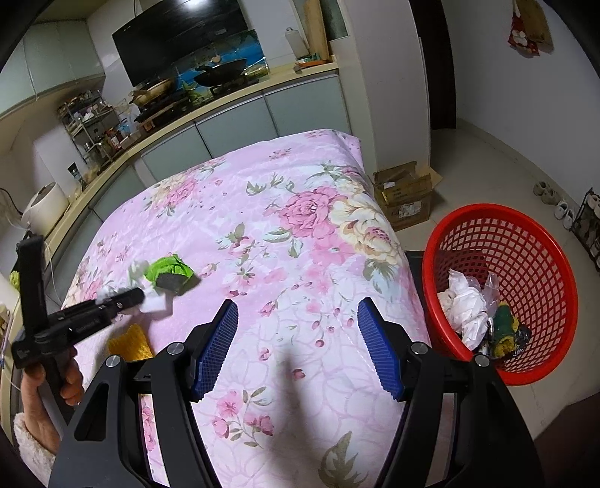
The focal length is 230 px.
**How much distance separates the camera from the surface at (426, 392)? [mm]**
Its depth is about 52 millimeters.

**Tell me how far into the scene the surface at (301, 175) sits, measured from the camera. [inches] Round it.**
It's about 12 inches away.

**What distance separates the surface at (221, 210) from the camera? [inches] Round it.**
The surface at (221, 210) sits about 12 inches away.

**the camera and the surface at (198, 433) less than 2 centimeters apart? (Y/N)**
N.

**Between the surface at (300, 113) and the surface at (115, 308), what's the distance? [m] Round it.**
It's about 1.11 meters.

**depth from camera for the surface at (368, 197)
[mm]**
Looks like 255 millimeters.

